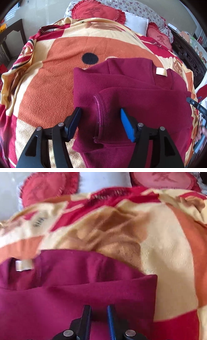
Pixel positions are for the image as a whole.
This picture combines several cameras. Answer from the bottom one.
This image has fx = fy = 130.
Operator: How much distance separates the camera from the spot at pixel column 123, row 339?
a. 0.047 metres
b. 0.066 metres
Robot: b.
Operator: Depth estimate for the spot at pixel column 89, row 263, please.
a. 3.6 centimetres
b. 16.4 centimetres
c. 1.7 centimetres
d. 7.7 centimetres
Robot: b.
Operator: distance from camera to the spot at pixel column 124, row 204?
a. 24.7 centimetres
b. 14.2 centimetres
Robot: a.
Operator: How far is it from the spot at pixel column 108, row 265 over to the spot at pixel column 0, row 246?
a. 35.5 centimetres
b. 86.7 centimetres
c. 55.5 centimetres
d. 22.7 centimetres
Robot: a.
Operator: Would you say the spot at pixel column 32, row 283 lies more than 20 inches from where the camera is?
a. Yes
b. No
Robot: b.
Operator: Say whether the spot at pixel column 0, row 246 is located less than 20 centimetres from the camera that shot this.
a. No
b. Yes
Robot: a.
